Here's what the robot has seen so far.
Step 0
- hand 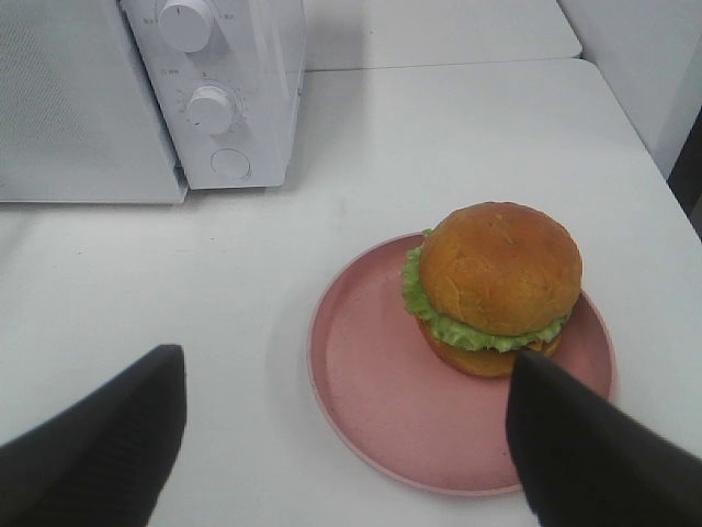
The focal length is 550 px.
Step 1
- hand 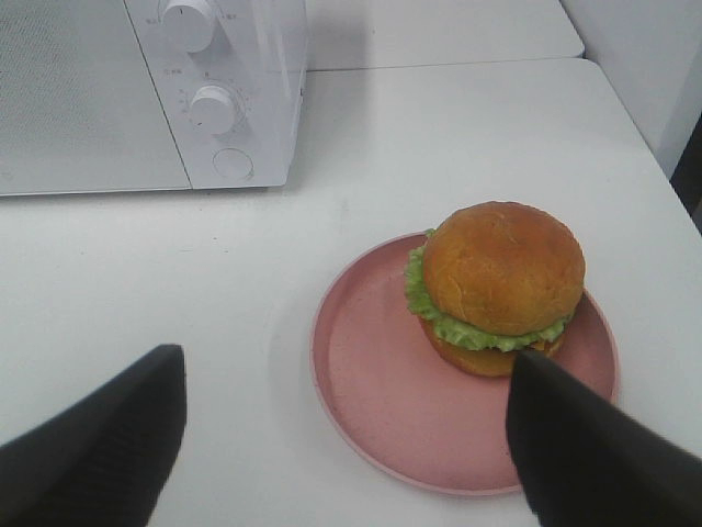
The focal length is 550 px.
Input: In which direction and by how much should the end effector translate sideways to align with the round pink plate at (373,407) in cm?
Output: 1.9 cm to the right
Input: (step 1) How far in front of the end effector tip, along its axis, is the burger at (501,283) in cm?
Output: 19.9 cm
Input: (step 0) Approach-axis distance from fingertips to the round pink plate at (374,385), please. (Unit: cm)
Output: 22.4 cm
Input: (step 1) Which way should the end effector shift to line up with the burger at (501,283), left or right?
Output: Right
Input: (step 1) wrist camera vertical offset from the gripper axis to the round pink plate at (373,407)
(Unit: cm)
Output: 16.6 cm down
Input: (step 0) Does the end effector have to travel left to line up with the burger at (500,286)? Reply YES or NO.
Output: NO
